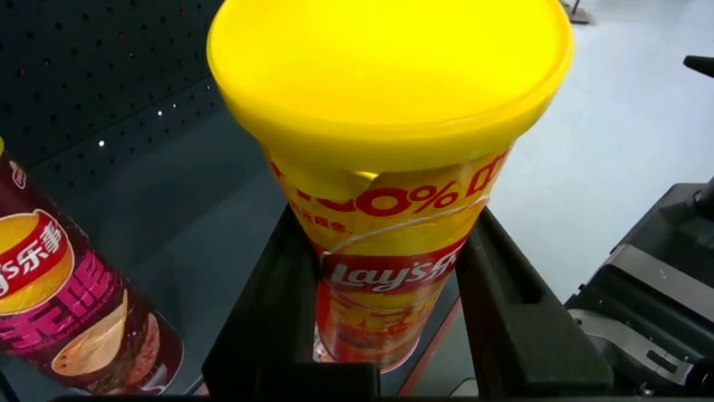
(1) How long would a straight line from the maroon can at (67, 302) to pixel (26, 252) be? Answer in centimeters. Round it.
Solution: 4
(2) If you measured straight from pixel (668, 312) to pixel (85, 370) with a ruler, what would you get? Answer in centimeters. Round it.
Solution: 57
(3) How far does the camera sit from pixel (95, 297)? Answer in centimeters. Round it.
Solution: 20
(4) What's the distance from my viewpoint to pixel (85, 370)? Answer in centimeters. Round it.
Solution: 21
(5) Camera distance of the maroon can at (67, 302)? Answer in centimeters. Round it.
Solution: 18
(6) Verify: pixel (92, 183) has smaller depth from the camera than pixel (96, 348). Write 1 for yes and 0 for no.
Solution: 0
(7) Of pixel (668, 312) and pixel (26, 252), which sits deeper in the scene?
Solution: pixel (668, 312)
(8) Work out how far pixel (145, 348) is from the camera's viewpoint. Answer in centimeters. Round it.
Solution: 24
